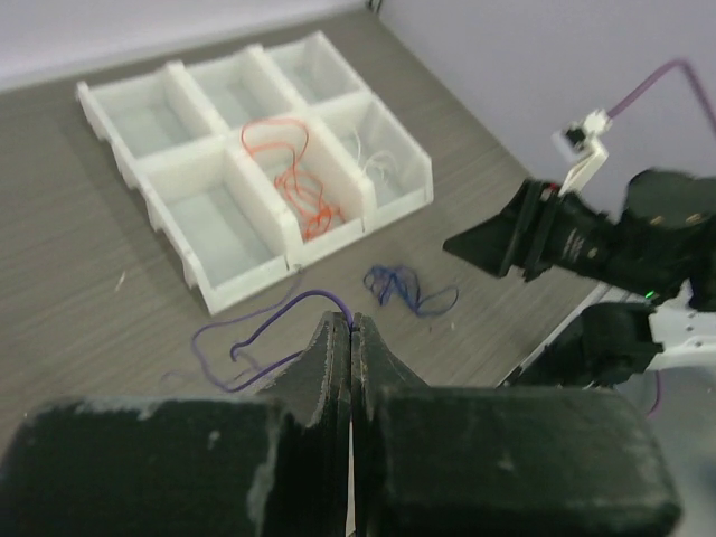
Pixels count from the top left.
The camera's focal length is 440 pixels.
What's the z-distance of the surface at (119, 223) from the camera? Measure in cm. Round it.
54 centimetres.
What's the camera depth reading for the surface at (198, 349)? Measure in cm. Round it.
49 centimetres.
Find the real distance, not the image one, between the surface at (681, 310) and the surface at (82, 258). Measure in cm. Round it.
68 centimetres.
